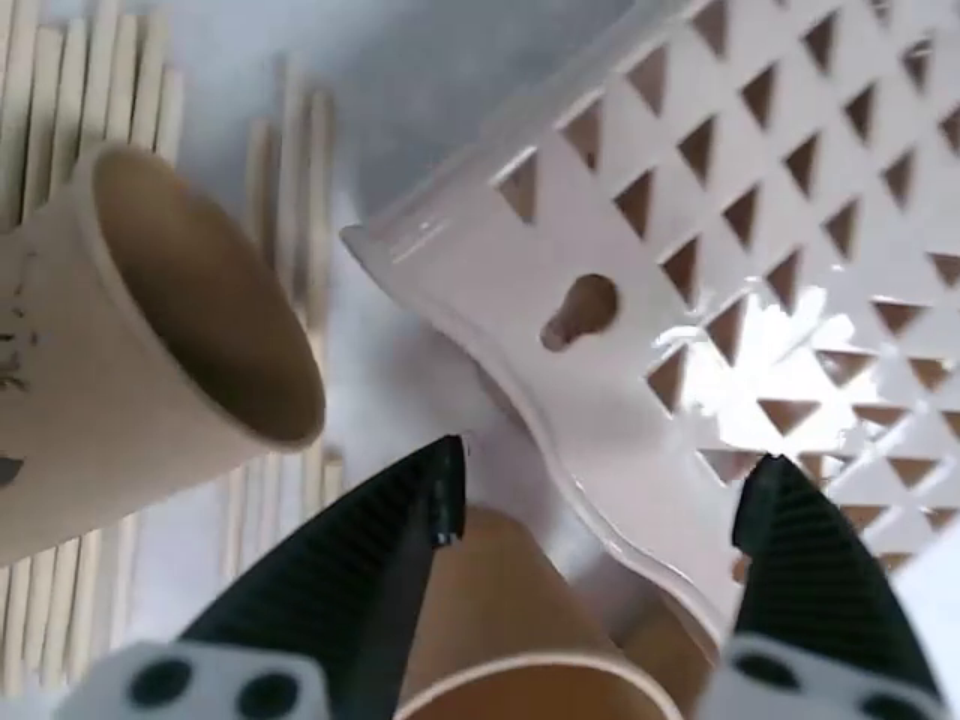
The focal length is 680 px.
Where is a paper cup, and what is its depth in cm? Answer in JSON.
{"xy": [158, 366], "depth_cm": 12.3}
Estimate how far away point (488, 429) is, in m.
0.219
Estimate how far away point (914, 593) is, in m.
0.272
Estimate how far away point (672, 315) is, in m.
0.160
